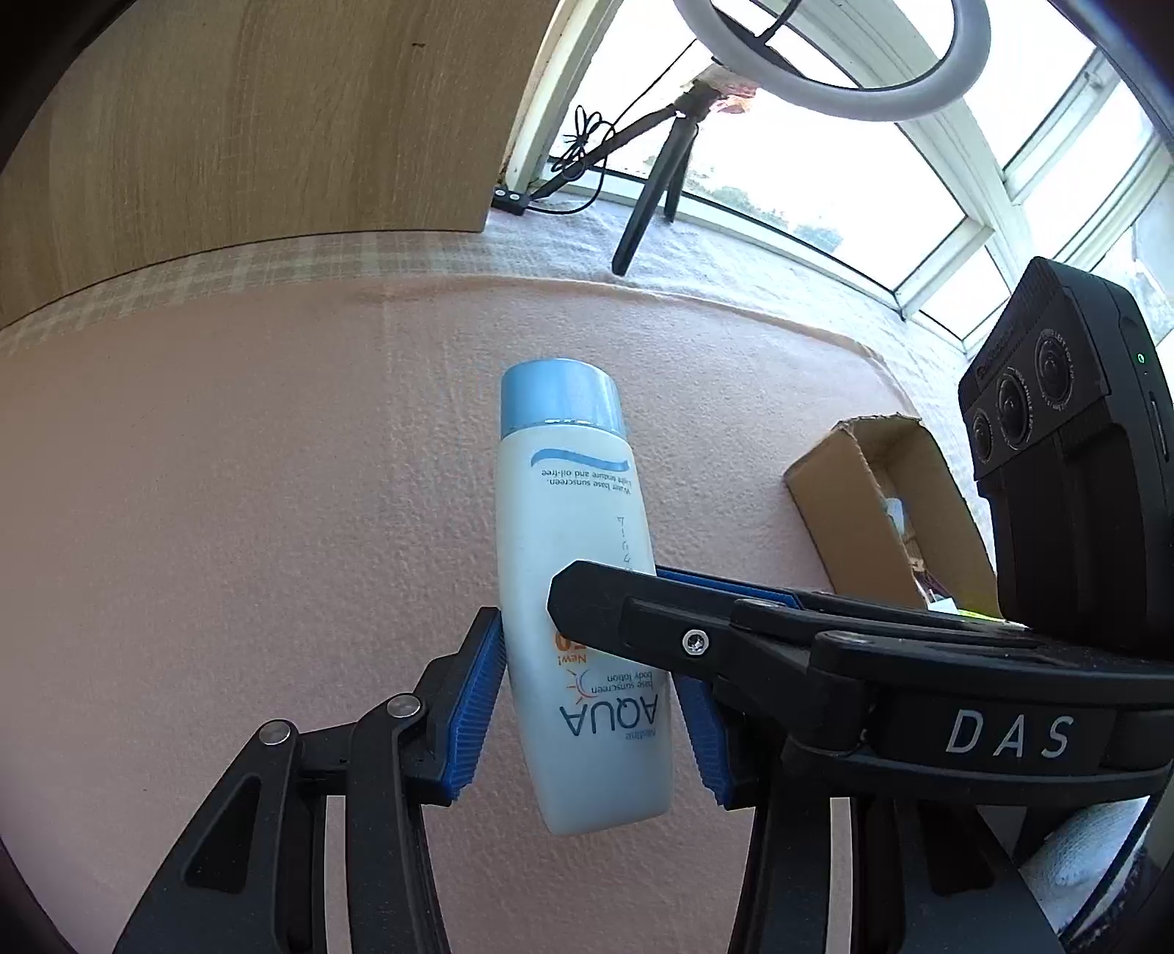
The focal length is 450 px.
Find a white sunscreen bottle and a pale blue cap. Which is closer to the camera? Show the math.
White sunscreen bottle: at (593, 713), depth ≈ 9.7 cm
Pale blue cap: at (548, 389), depth ≈ 13.3 cm
Depths: 9.7 < 13.3
Closer: white sunscreen bottle
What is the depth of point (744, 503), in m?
0.26
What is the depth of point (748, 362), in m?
0.35
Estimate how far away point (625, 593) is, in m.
0.09
